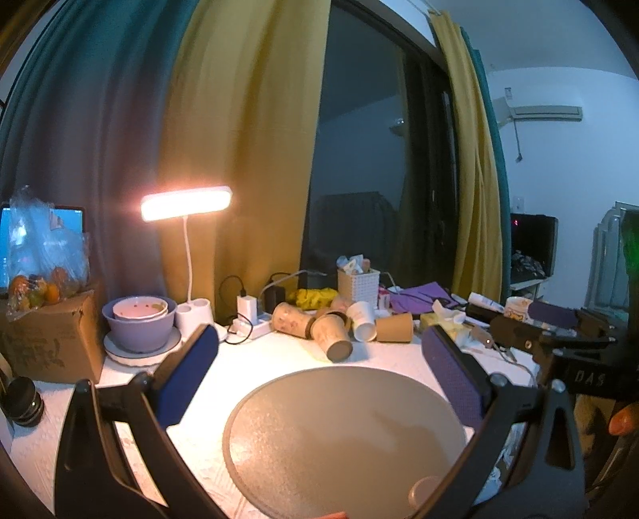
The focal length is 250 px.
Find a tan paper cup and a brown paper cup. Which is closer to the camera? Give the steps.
Tan paper cup: pixel (329, 332), depth ≈ 44.7 cm
Brown paper cup: pixel (289, 319), depth ≈ 52.4 cm
Compare the depths: 44.7 < 52.4
Answer: tan paper cup
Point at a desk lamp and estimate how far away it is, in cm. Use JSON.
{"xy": [171, 204], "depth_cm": 31.7}
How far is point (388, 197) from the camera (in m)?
1.200
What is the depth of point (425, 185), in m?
1.184
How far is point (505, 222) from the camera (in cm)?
99.7
